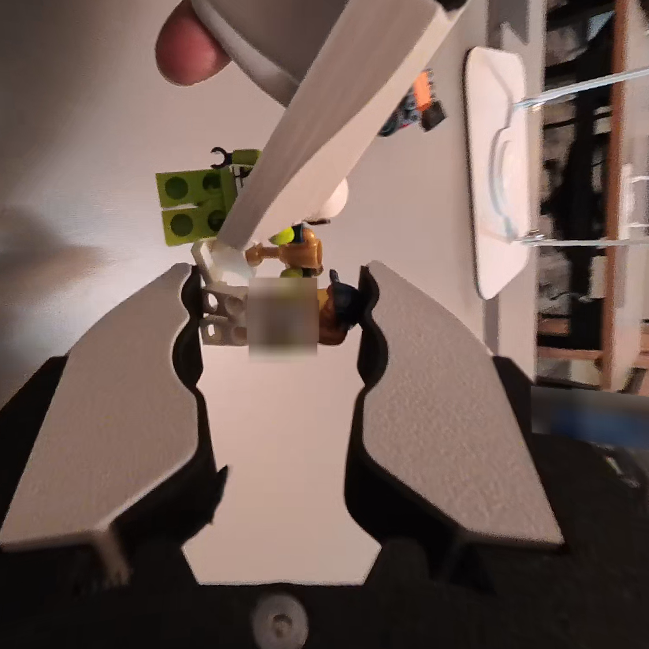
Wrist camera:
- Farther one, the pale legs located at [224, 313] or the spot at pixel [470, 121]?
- the spot at pixel [470, 121]
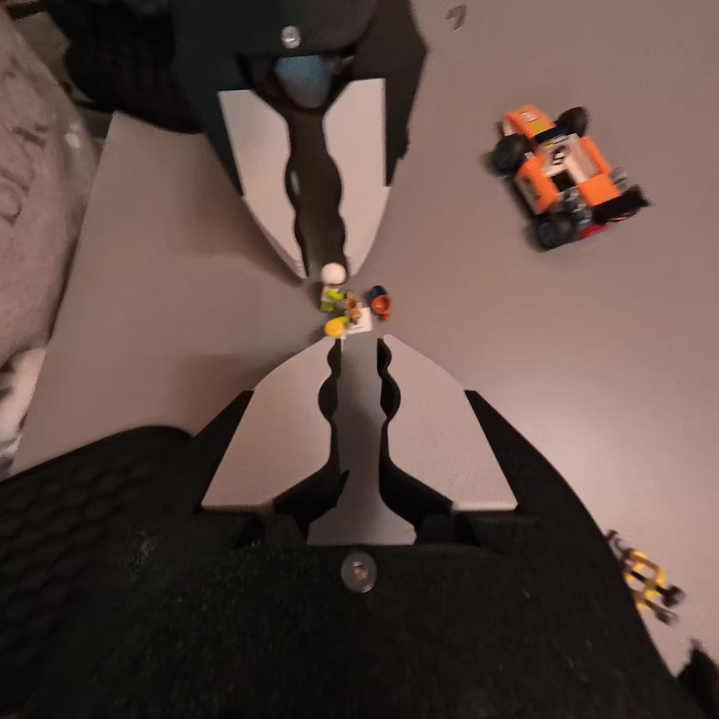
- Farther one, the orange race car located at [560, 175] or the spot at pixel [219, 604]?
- the orange race car located at [560, 175]
